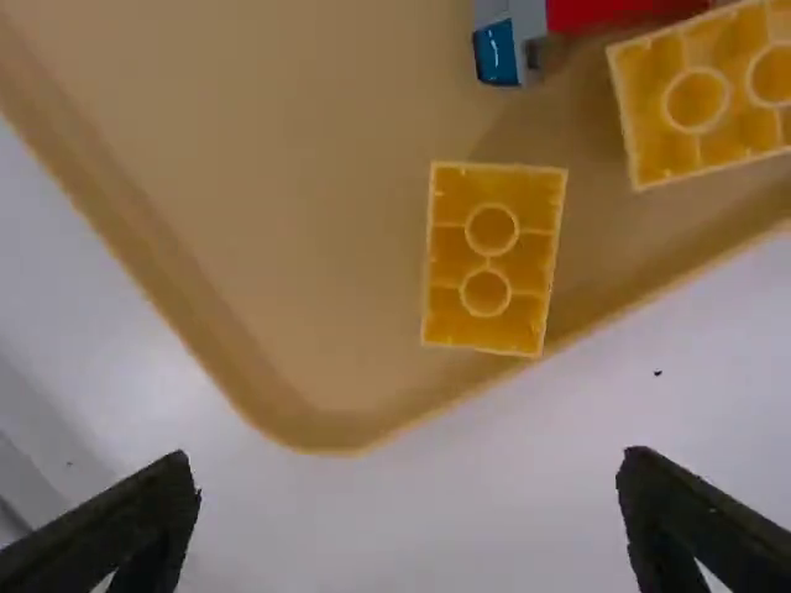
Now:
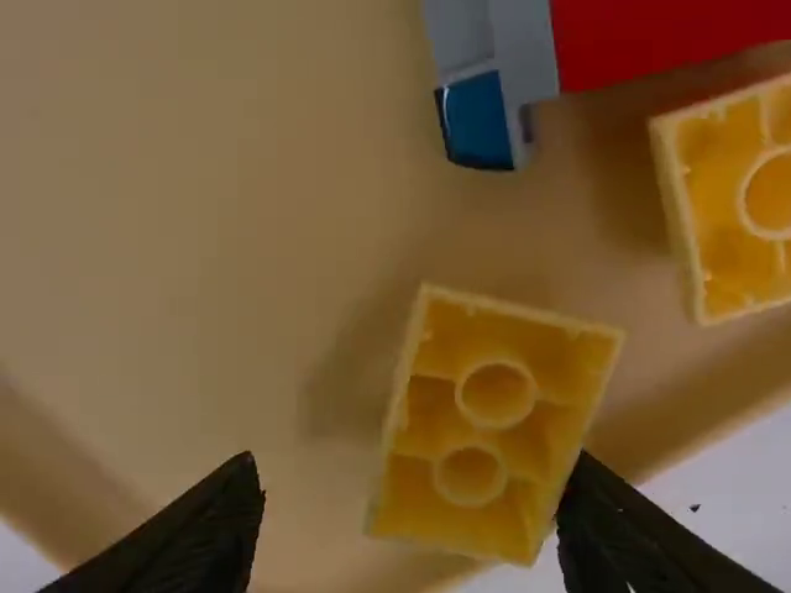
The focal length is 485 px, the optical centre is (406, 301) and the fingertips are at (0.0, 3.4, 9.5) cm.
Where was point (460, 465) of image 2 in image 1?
[475, 290]
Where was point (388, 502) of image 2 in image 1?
[434, 321]
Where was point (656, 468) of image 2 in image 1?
[621, 312]
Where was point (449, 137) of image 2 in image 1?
[478, 64]
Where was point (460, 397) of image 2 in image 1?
[469, 237]
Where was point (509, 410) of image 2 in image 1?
[504, 242]
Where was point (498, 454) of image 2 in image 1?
[501, 274]
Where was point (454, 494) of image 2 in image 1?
[477, 310]
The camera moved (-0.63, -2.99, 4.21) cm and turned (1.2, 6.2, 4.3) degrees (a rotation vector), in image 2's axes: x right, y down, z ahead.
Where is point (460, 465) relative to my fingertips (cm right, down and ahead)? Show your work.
Same point in image 1: (475, 290)
Lens distortion: small
Without the rotation = (475, 290) rotated by (-1.2, -6.2, -4.3) degrees = (421, 297)
Parallax in y = 297 − 465 = -168 px
Pixels from centre = 297 − 301 = -4 px
Depth = (focal length × move down − pixels from centre × move ahead) ÷ parallax = (485 × (-2.99) − (-4) × 4.21) ÷ (-168) = (-1450.15 − (-16.84)) ÷ (-168) = -1433.31 ÷ (-168) = 8.5 cm
Right of the camera = (x − centre x) × depth ÷ focal length = (460 − 406) × 8.5 ÷ 485 = 0.9 cm
Down from the camera = (y − centre y) × depth ÷ focal length = (465 − 301) × 8.5 ÷ 485 = 2.9 cm
From the fingertips = (right, down, depth) − fingertips = (0.9, 2.9, 8.5) − (0.0, 3.4, 9.5) = (0.9, -0.5, -1.0) cm
Between the fingers? yes
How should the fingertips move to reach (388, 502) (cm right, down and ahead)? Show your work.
Same point in image 1: (434, 321)
Lens distortion: small
Without the rotation = (434, 321) rotated by (-1.2, -6.2, -4.3) degrees = (383, 331)
Parallax in y = 331 − 502 = -171 px
Pixels from centre = 331 − 301 = 30 px
Depth = (focal length × move down − pixels from centre × move ahead) ÷ parallax = (485 × (-2.99) − 30 × 4.21) ÷ (-171) = (-1450.15 − 126.3) ÷ (-171) = -1576.45 ÷ (-171) = 9.2 cm
Right of the camera = (x − centre x) × depth ÷ focal length = (388 − 406) × 9.2 ÷ 485 = -0.3 cm
Down from the camera = (y − centre y) × depth ÷ focal length = (502 − 301) × 9.2 ÷ 485 = 3.8 cm
From the fingertips = (right, down, depth) − fingertips = (-0.3, 3.8, 9.2) − (0.0, 3.4, 9.5) = (-0.3, 0.4, -0.3) cm
Between the fingers? yes
